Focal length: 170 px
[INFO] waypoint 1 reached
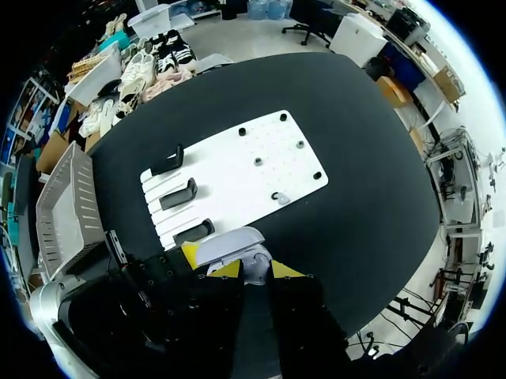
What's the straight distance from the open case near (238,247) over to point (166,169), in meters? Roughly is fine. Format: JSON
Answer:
{"value_m": 0.21}
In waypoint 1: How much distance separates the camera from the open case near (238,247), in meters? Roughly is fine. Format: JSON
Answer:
{"value_m": 0.10}
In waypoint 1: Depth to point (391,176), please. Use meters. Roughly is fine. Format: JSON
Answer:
{"value_m": 0.29}
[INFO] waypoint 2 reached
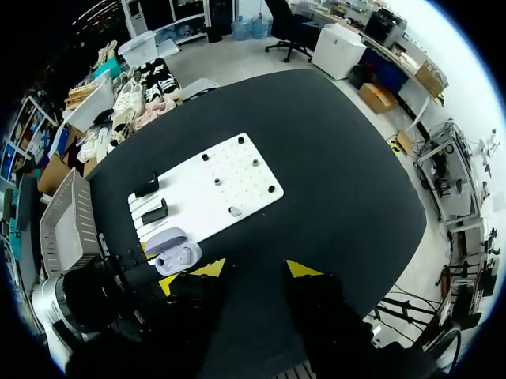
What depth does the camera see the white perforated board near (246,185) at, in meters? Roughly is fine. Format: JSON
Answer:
{"value_m": 0.31}
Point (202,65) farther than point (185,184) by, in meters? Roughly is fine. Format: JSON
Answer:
{"value_m": 1.22}
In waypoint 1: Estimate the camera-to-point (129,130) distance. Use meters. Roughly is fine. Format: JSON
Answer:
{"value_m": 0.27}
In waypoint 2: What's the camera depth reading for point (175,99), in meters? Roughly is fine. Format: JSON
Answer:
{"value_m": 0.65}
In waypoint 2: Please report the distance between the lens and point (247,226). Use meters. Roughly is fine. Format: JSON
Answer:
{"value_m": 0.30}
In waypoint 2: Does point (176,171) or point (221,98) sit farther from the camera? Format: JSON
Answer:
{"value": "point (221,98)"}
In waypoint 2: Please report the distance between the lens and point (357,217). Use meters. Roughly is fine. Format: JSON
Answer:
{"value_m": 0.31}
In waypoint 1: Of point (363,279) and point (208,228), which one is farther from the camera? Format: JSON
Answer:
{"value": "point (363,279)"}
